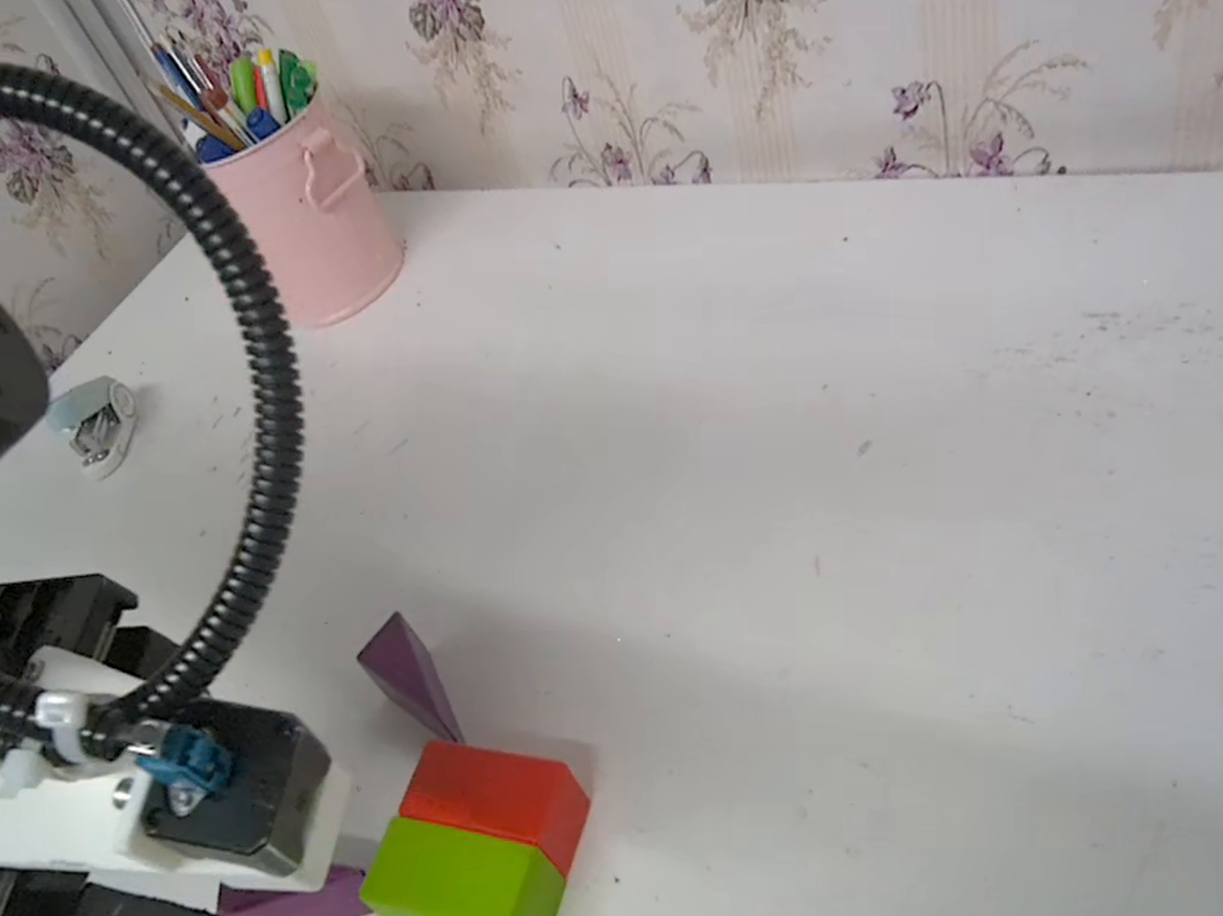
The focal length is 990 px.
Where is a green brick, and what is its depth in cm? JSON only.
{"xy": [459, 888], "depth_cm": 33.1}
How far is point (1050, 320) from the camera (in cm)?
44.3
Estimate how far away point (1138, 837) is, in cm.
29.9
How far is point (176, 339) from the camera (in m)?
0.714
